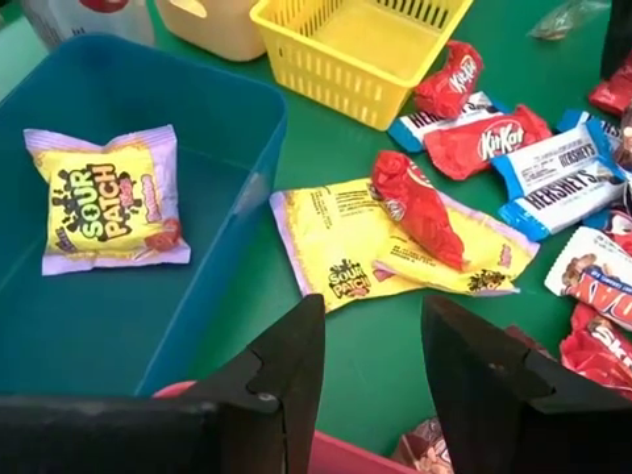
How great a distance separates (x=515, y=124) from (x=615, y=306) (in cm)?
13.2

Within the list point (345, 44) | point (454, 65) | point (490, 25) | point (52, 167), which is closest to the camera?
point (52, 167)

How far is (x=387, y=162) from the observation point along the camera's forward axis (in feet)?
0.859

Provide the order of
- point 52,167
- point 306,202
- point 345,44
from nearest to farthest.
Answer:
point 52,167 → point 306,202 → point 345,44

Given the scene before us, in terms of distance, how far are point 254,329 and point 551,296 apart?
171mm

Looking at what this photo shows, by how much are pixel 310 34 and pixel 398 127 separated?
0.352 feet

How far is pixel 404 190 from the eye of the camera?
248mm

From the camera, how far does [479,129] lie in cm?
28.3

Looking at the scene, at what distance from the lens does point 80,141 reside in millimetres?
212

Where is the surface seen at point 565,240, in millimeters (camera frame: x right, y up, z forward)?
(156, -2, 264)

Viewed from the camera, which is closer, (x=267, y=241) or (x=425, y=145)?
(x=267, y=241)

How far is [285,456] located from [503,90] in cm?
33.9

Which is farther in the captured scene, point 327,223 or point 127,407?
point 327,223

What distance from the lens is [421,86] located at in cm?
29.2

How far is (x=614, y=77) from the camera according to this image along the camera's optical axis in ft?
1.070

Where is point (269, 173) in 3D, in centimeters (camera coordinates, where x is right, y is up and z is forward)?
(-2.4, 3.3, 22.0)

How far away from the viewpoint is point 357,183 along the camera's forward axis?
26.3 centimetres

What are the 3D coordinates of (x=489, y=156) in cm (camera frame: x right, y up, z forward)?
(11.3, 5.3, 27.8)

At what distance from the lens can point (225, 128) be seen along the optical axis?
0.248 metres

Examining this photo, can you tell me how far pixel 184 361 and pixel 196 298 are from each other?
1.68 inches

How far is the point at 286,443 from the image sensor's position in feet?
0.205

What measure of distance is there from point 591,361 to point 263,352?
0.662 feet

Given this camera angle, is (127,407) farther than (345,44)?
No
